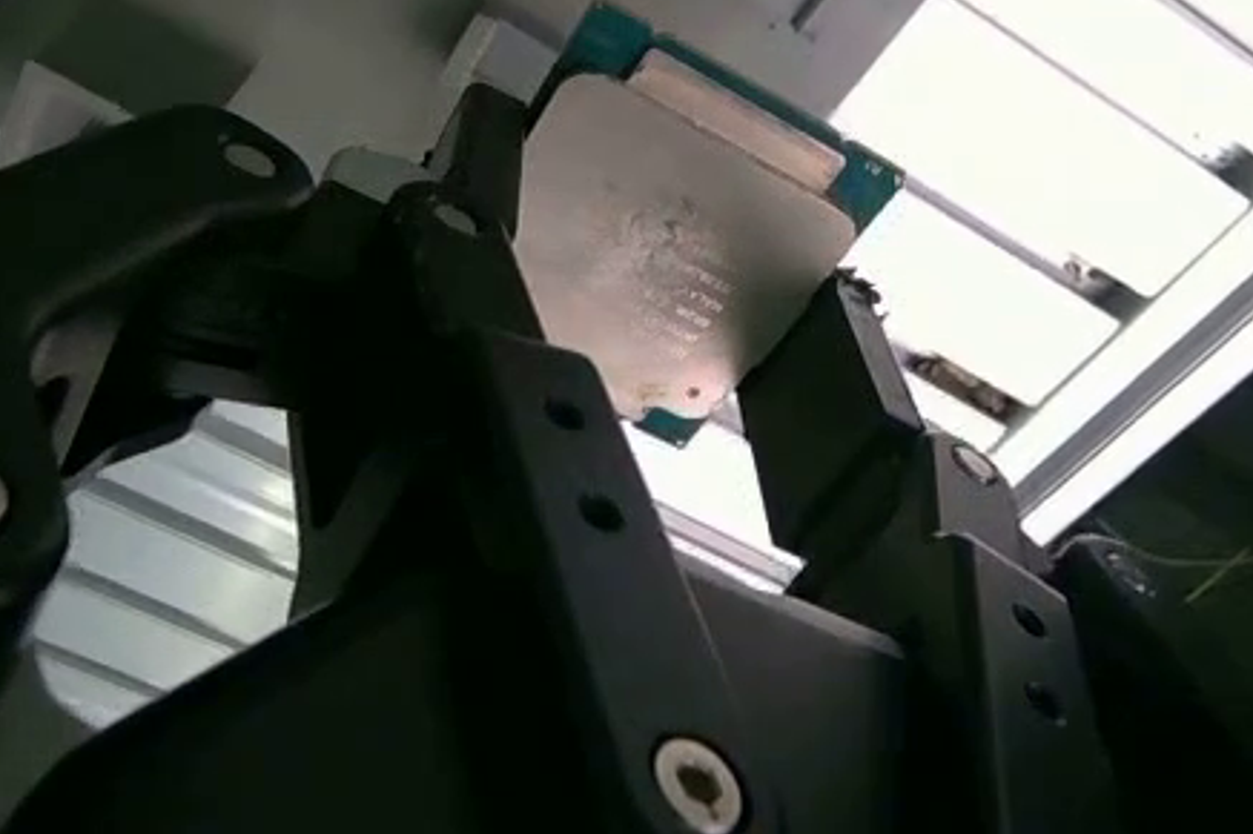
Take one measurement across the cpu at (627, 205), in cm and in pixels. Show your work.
True size ≈ 4.3 cm
Endpoints: (524, 137), (796, 318)
Apparent size = √((796 - 524)² + (318 - 137)²) = 327 px
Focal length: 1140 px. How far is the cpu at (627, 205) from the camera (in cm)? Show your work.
Depth = focal length × true size / apparent size = 1140 × 4.3 / 327 = 15.0 cm
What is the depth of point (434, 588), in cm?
7.6
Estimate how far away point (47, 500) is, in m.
0.06
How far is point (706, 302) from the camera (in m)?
0.15
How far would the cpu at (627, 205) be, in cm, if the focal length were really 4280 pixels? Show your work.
Depth = focal length × true size / apparent size = 4280 × 4.3 / 327 = 56.3 cm
